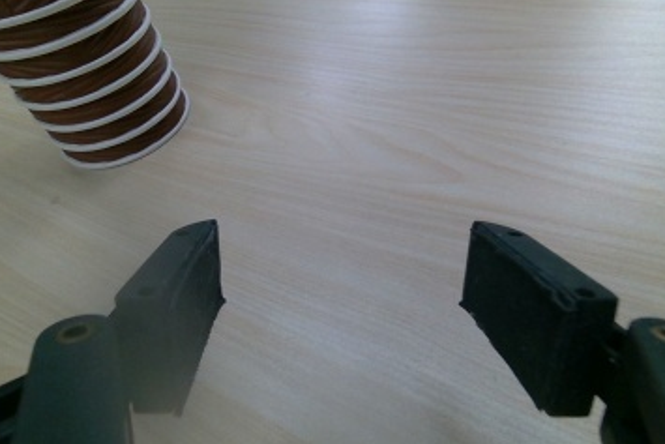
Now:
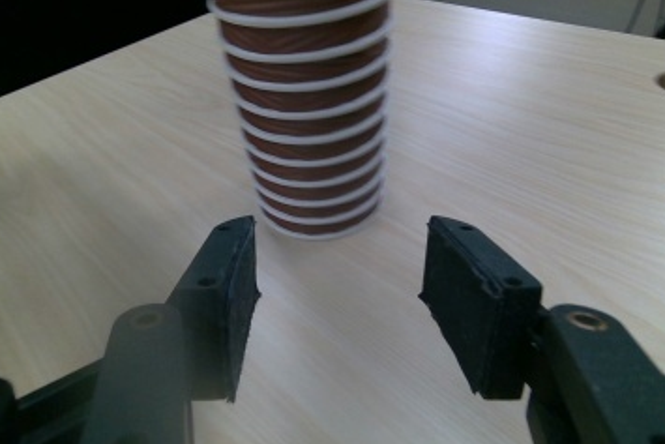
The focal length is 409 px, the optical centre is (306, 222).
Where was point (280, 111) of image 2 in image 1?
out of view
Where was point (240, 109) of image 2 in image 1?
out of view
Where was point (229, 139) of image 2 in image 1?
hidden
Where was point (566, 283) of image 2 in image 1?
[357, 141]
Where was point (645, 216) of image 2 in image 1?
[432, 66]
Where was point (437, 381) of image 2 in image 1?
[230, 258]
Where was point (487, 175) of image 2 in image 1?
[293, 65]
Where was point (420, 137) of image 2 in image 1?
[231, 47]
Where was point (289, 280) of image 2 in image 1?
[90, 209]
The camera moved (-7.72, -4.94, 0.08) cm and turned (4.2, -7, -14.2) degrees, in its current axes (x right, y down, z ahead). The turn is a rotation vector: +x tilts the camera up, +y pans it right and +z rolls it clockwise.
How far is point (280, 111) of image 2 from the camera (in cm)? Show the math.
In image 1: out of view, so can't triangulate
Depth ≈ 19.5 cm
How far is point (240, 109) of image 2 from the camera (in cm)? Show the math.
In image 1: out of view, so can't triangulate
Depth ≈ 21.7 cm
